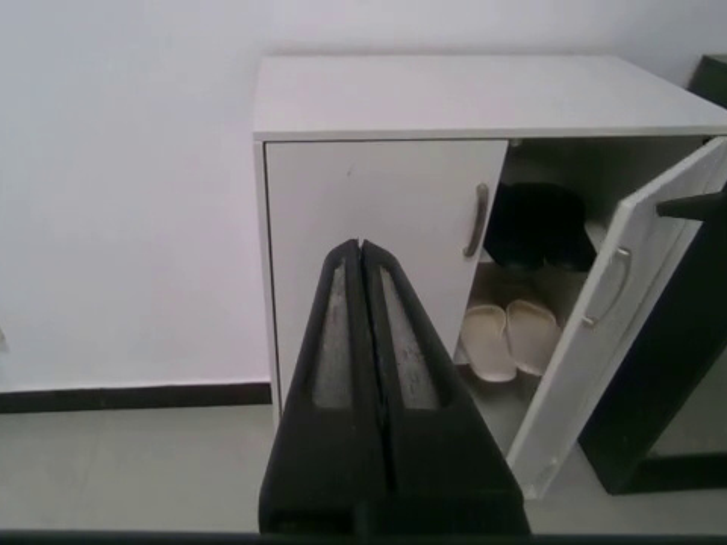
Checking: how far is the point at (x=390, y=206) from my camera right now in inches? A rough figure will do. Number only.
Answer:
17
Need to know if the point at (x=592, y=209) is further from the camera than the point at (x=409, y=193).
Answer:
yes
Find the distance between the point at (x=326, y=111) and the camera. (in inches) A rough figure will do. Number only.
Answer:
17
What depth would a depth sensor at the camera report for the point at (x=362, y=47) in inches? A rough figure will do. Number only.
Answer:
23
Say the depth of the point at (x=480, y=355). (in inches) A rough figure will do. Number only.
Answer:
27
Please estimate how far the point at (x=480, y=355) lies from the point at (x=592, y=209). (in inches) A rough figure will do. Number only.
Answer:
9
